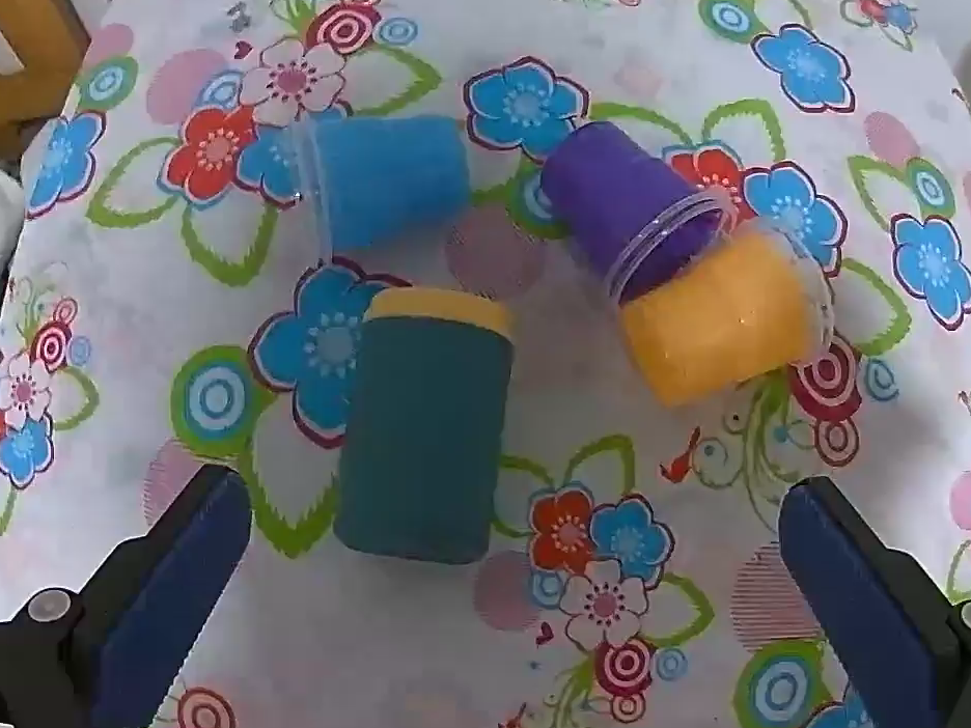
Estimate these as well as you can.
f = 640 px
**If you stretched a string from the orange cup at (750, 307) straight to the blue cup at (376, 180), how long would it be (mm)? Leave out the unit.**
179

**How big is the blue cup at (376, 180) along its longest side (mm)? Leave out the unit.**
83

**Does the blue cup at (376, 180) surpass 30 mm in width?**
Yep.

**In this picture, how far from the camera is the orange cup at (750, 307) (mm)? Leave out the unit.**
268

